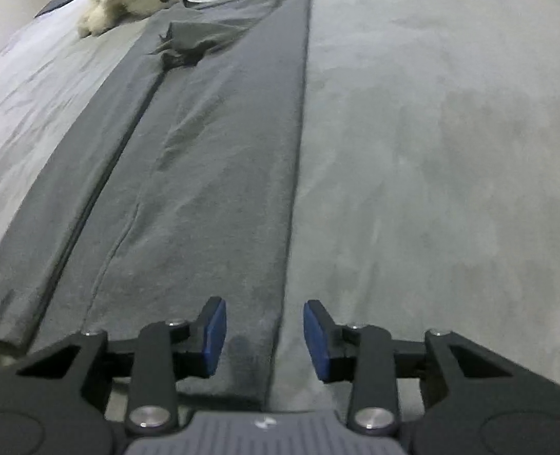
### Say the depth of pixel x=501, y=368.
Somewhere near 2.6 in.

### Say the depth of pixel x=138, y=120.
Somewhere near 13.5 in.

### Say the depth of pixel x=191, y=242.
Somewhere near 8.8 in.

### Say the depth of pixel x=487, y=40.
Somewhere near 11.7 in.

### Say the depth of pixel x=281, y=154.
Somewhere near 9.9 in.

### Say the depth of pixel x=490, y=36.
Somewhere near 11.8 in.

